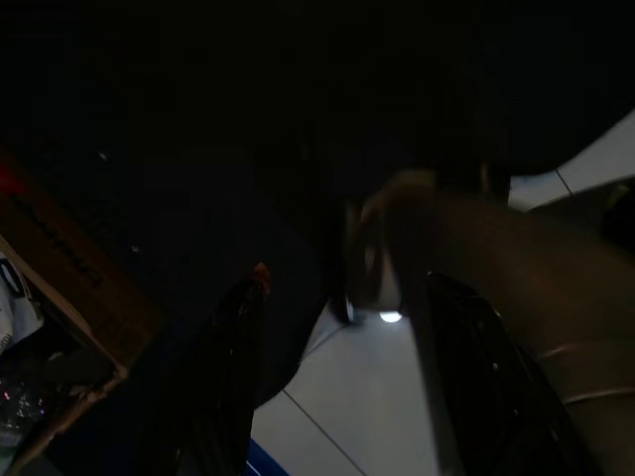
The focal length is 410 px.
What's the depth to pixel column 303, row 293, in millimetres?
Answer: About 610 mm.
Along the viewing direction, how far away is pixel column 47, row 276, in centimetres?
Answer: Roughly 44.6 cm.
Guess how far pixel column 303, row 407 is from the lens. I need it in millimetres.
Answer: It's roughly 651 mm from the lens.
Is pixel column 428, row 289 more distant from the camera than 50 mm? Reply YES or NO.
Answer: YES
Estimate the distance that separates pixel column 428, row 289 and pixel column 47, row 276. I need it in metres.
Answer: That's roughly 0.474 m.
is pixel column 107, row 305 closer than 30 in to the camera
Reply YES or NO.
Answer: YES
